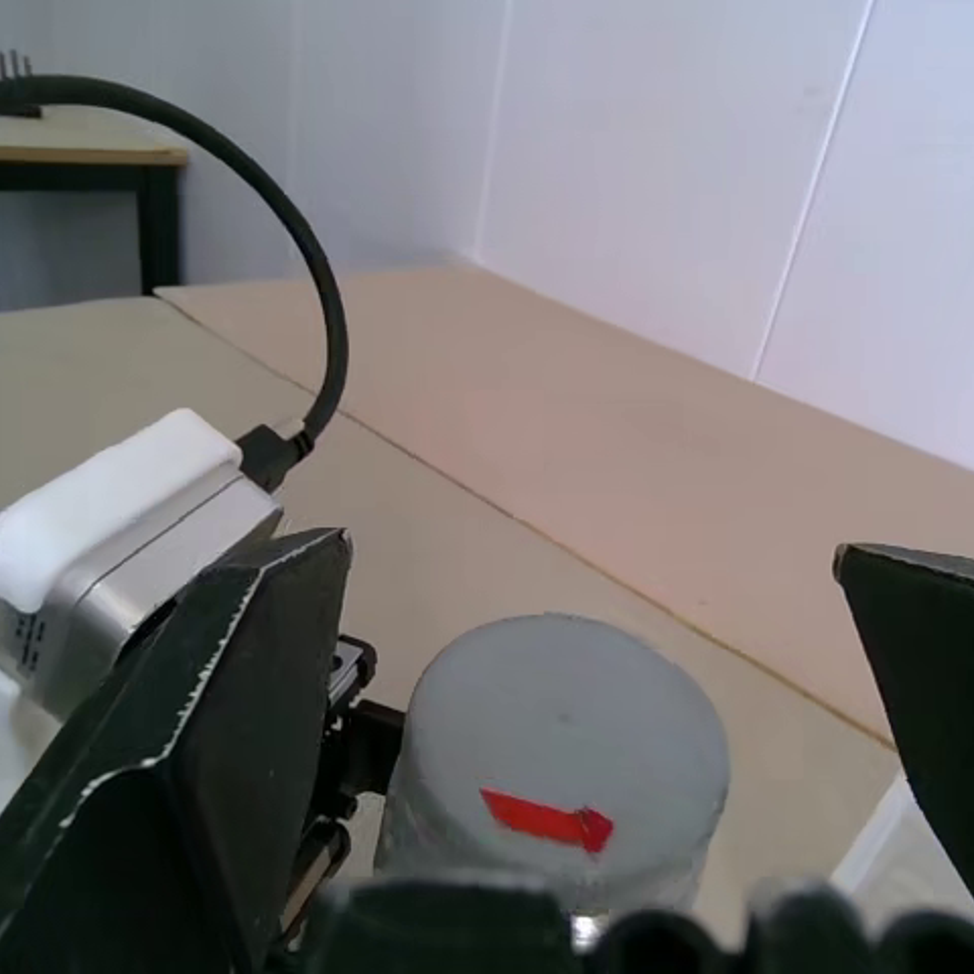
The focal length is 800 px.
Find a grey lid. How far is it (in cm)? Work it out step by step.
Pixel: (554, 711)
Opposite edges: (411, 710), (723, 799)
Span in the image = sqrt((723 - 411)**2 + (799 - 710)**2) = 324 px
Physical span ~ 5.0 cm
Depth = focal length * physical span / span in the image = 800 * 5.0 / 324 = 12.3 cm
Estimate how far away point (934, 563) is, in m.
0.084
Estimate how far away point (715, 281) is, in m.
0.767
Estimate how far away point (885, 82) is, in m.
0.635
